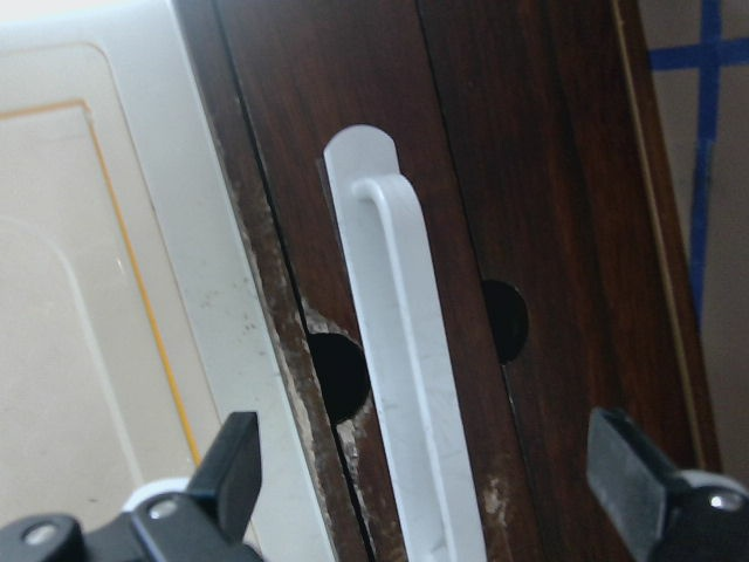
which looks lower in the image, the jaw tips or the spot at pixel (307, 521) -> The spot at pixel (307, 521).
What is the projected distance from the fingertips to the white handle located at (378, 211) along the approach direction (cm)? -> 4.6 centimetres.
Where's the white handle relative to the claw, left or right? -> Left.
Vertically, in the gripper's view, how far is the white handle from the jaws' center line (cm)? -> Up: 5.4 centimetres.
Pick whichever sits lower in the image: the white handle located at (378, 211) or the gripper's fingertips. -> The gripper's fingertips.
